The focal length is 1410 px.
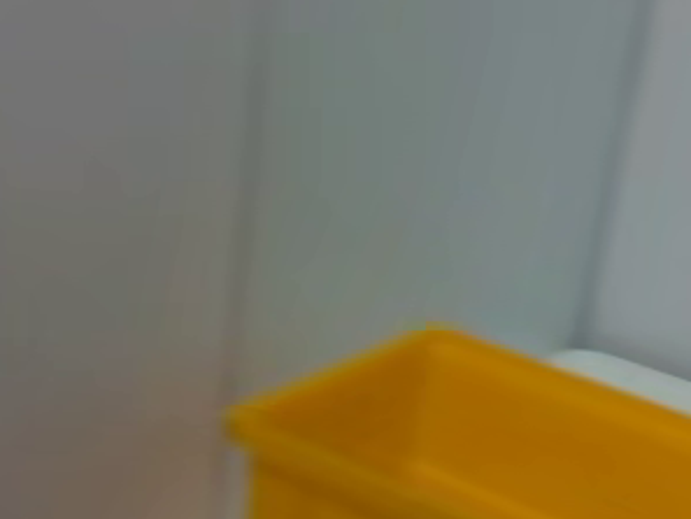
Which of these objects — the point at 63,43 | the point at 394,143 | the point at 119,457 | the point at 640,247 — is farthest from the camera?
the point at 640,247

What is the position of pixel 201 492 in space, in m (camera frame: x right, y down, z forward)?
(-0.062, 0.101, 0.609)

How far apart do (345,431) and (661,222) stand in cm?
43.7

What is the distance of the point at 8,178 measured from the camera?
463mm

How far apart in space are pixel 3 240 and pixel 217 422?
16.7 centimetres

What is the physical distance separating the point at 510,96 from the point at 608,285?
0.742 ft

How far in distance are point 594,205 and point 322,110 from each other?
35.0 cm

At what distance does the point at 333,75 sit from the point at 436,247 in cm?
15.5

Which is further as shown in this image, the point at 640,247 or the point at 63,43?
the point at 640,247

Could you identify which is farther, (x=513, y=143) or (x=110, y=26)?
(x=513, y=143)

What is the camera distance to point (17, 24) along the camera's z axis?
44.8 centimetres

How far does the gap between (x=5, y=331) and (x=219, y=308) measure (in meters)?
0.12

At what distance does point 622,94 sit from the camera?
895 millimetres

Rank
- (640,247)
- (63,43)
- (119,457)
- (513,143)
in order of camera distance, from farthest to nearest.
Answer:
(640,247) > (513,143) > (119,457) > (63,43)

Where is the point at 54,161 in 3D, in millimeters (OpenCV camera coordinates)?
(-99, -33, 479)

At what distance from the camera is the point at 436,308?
29.64 inches

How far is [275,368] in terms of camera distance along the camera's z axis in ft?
2.07

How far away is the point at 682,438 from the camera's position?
1.756 ft

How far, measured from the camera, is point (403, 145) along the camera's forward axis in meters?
0.67

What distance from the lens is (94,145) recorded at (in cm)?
49.3

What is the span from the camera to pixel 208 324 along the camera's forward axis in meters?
0.58

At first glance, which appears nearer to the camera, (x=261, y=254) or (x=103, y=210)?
(x=103, y=210)

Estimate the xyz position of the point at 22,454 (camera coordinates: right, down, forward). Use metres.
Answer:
(-0.117, 0.071, 0.506)
